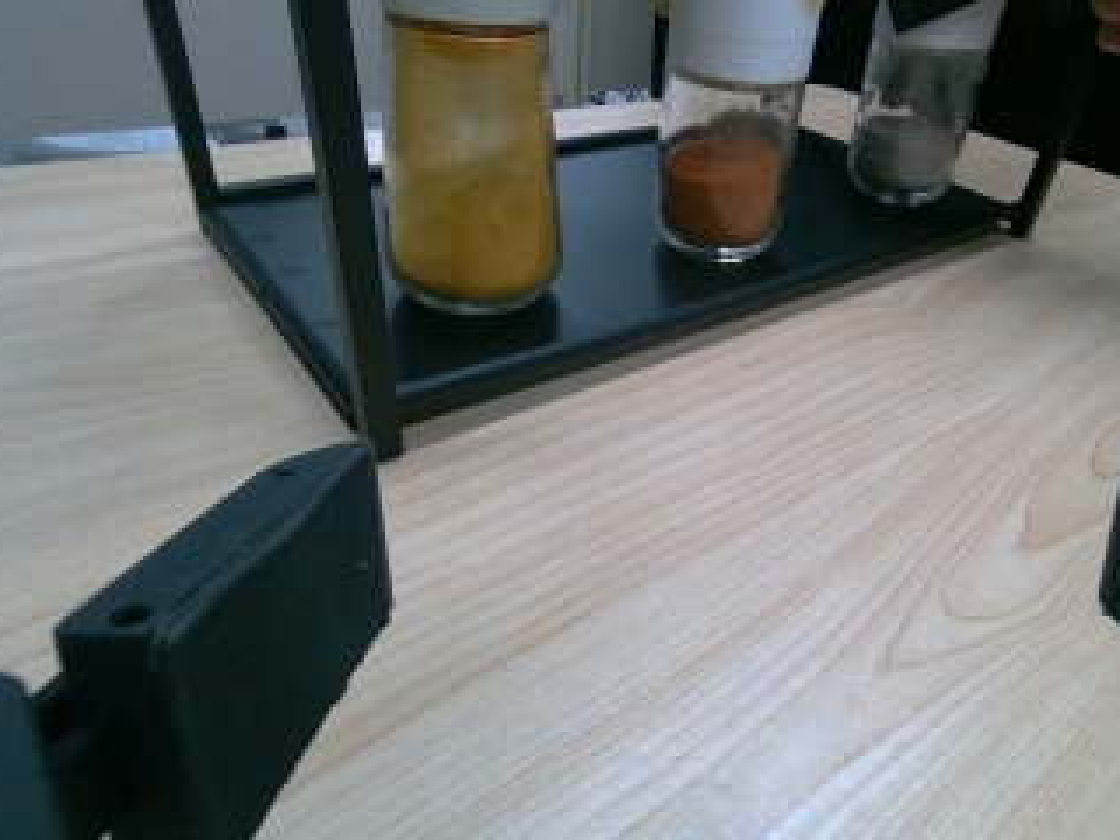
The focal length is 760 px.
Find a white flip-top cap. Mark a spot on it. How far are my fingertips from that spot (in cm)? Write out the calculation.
Where the fingertips would meet: at (727, 471), depth ≈ 11.4 cm
White flip-top cap: at (736, 40), depth ≈ 32.5 cm
Forward = object depth − fingertip depth = 32.5 − 11.4 = 21.1 cm
Right of the fingertips ≈ 2.2 cm
Down from the fingertips ≈ -17.1 cm
Straight-line distance = √(forward² + right² + down²) = √(21.1² + 2.2² + (-17.1)²) = 27.2 cm
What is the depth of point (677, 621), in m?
0.215
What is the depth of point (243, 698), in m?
0.064
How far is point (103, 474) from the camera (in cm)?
24.1
